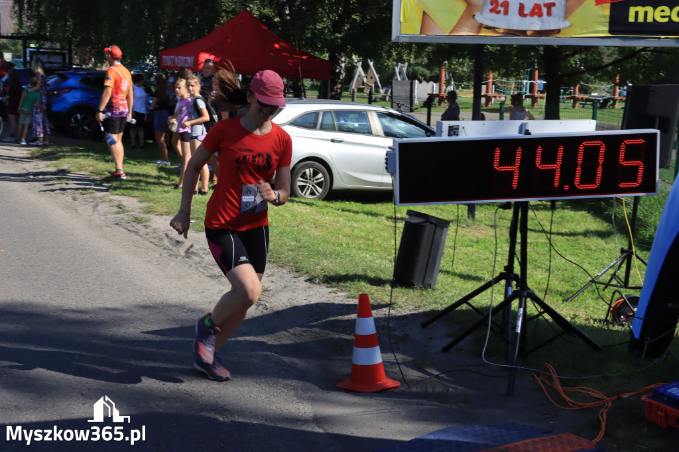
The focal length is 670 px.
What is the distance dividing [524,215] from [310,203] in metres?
6.25

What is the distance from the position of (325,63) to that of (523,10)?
810cm

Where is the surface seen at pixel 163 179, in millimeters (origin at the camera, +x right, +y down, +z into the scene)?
(-3191, -835, 12102)

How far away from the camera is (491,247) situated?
9234 millimetres

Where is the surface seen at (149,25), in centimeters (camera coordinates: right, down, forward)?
(-506, -534, 1778)

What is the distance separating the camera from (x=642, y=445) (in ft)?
12.8

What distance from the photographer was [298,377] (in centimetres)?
478

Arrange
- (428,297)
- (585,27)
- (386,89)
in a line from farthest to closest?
(386,89), (585,27), (428,297)

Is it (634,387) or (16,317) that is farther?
(16,317)

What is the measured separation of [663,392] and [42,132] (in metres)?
15.7

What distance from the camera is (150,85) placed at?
19.3m

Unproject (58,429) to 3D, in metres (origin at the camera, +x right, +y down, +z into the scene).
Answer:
(-1.60, 1.16, 3.78)

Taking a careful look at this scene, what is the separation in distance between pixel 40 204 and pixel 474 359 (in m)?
7.44

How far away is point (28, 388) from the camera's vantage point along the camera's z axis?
4246mm

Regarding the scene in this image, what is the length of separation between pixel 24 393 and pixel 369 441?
217 centimetres

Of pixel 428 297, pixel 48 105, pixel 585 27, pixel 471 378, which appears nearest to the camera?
pixel 471 378

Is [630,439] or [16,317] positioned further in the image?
[16,317]

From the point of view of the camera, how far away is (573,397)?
453 cm

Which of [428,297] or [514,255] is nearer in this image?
[514,255]

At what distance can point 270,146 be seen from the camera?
4.48 m

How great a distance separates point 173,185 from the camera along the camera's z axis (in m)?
11.6

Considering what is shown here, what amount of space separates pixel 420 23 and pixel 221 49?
7.07 meters

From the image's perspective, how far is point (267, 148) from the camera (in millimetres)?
4457
